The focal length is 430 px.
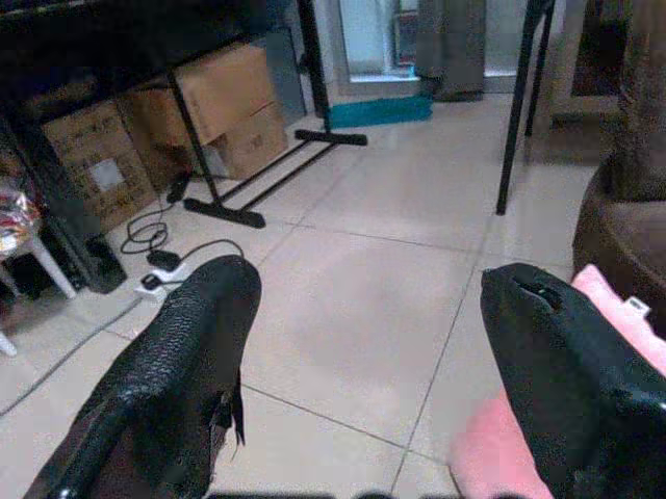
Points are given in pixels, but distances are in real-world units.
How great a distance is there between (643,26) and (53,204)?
1210 millimetres

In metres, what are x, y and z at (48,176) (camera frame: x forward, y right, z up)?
(1.036, -0.709, 0.176)

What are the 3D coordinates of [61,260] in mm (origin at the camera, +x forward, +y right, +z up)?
(1176, -767, -34)

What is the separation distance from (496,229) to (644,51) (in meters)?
0.695

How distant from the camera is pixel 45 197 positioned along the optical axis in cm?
103.8

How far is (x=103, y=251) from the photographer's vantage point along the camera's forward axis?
1189 millimetres

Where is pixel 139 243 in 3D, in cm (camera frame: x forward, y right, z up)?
(138.0, -64.4, 1.4)

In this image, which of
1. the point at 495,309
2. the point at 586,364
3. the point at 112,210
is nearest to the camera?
the point at 586,364

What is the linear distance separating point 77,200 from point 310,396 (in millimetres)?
799

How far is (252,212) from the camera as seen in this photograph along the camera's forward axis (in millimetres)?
1372

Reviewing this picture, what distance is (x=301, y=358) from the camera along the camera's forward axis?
0.923 metres

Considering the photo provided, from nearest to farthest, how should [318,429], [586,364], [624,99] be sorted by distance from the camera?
[586,364]
[624,99]
[318,429]

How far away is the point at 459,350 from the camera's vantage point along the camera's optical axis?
2.869 feet

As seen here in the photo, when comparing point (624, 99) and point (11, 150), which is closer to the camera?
point (624, 99)

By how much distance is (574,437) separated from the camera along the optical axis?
6.6cm

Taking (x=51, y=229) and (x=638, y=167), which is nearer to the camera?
(x=638, y=167)

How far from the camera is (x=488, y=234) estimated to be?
1.155m

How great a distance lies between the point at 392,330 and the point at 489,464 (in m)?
0.390

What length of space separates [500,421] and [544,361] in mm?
576

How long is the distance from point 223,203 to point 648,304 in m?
1.303

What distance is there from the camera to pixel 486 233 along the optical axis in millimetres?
1160

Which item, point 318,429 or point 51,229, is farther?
point 51,229

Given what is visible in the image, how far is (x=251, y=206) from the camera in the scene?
145.6cm
